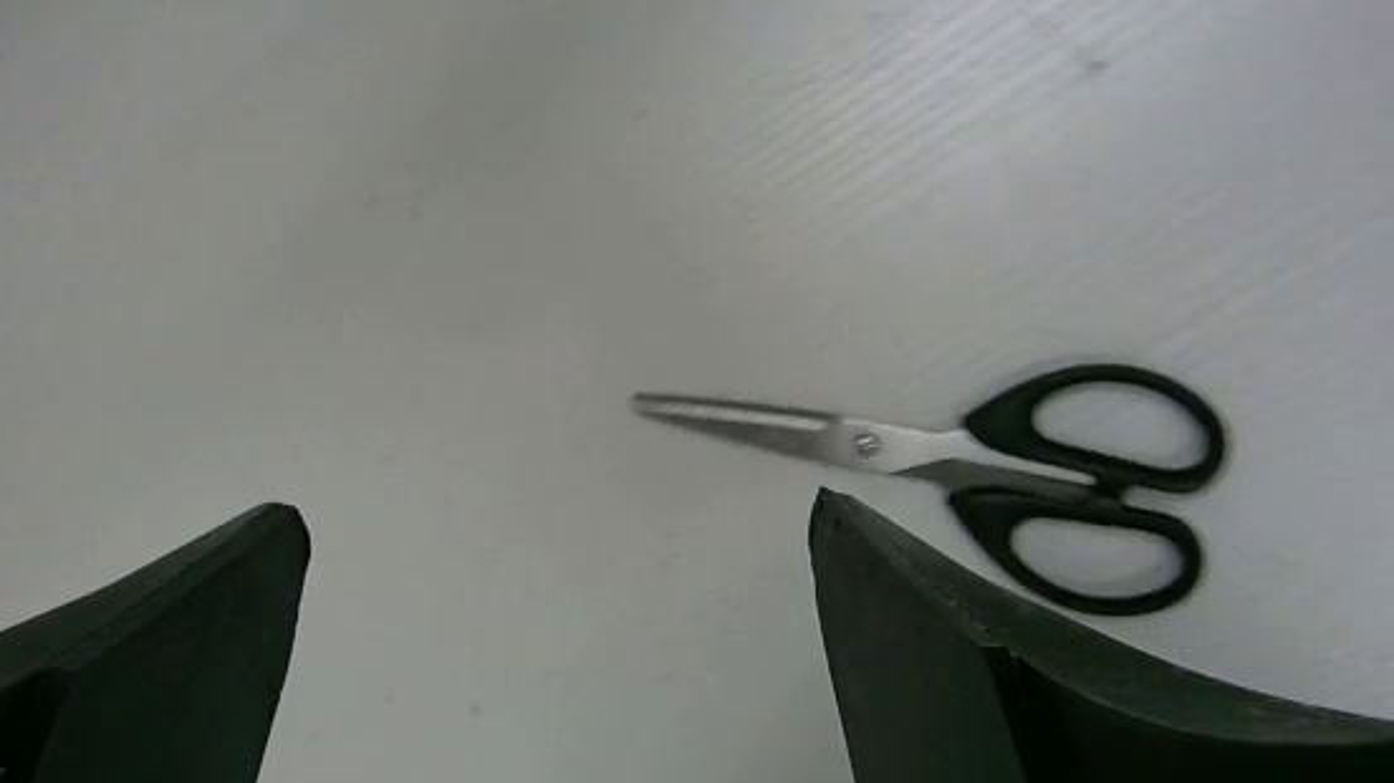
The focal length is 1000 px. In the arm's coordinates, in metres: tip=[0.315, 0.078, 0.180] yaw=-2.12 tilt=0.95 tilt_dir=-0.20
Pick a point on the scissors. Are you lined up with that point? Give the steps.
Scissors: at (1003, 473)
Where the gripper would land if it went straight down: (803, 453)
Gap right in the picture ≈ 0.054 m
Gap up in the picture ≈ -0.004 m
Picture right, in the arm's axes = (cos(yaw), sin(yaw)) = (cos(-2.12), sin(-2.12)) = (-0.522, -0.853)
Picture up, in the arm's axes = (-sin(yaw), cos(yaw)) = (0.853, -0.522)
Move = gap right × picture right + gap up × picture up = 0.054 × (-0.522, -0.853) + (-0.004) × (0.853, -0.522) = (-0.032, -0.044) m
New position = tip + move = (0.315, 0.078) + (-0.032, -0.044) = (0.283, 0.034) m
Length of the move = √((-0.032)² + (-0.044)²) = 0.054 m
Lined up (within 0.02 m)? 0.054 ≥ 0.02, so no
